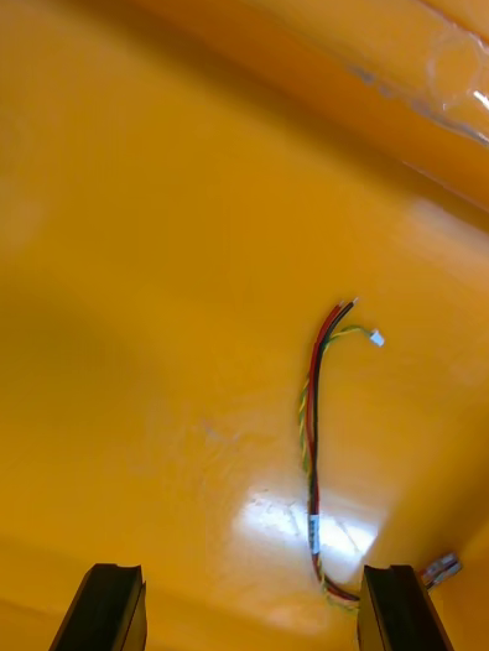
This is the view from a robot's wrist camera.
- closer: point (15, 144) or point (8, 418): point (15, 144)
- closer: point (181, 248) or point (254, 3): point (254, 3)
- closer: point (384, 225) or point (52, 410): point (384, 225)
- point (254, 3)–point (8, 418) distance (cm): 17.8
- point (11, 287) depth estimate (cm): 18.3
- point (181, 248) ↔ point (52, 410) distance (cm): 8.8
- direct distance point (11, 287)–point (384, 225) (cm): 13.8
